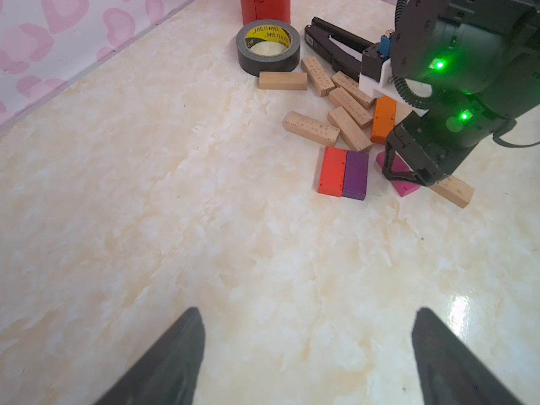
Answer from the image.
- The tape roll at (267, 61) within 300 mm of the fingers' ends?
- No
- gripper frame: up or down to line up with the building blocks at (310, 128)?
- Down
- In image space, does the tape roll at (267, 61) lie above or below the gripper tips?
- Above
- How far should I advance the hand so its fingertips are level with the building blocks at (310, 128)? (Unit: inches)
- ~12.2 in
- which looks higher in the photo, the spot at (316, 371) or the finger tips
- The finger tips
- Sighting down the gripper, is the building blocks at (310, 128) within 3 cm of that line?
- No
